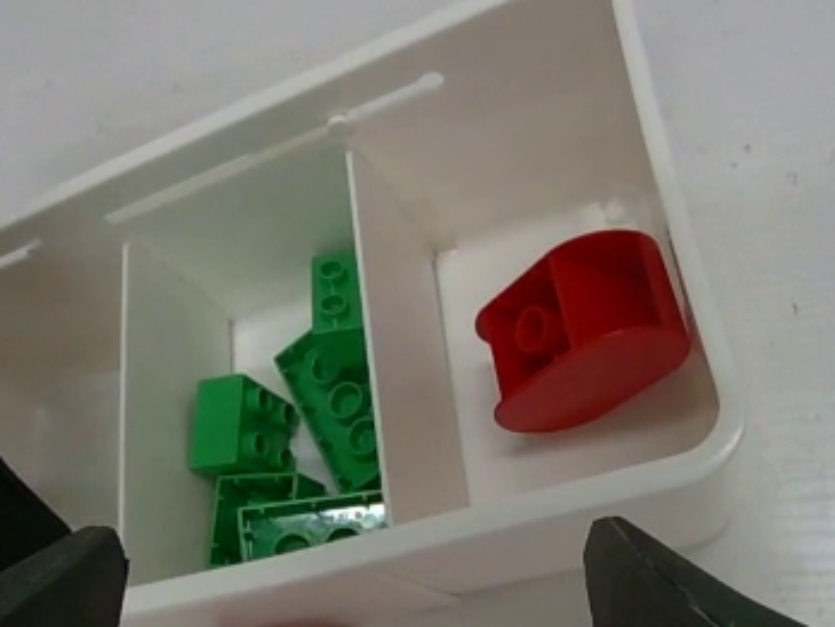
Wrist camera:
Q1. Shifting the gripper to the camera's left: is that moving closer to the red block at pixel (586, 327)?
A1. no

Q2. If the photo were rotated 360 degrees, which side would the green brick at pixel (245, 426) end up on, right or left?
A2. left

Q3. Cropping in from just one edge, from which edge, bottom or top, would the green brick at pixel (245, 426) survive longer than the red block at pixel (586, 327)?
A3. top

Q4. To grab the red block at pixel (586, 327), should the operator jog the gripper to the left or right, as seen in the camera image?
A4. right

